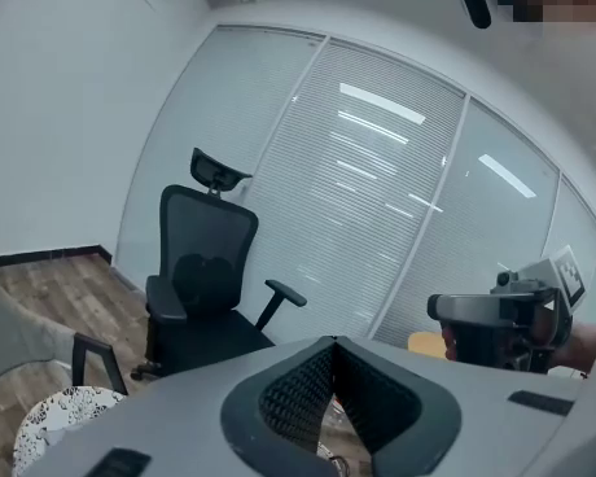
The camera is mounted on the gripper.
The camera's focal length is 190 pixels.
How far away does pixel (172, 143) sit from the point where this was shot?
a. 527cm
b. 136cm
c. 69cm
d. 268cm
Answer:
b. 136cm
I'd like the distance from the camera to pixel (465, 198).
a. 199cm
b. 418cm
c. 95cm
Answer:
c. 95cm
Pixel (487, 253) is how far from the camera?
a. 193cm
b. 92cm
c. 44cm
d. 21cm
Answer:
b. 92cm
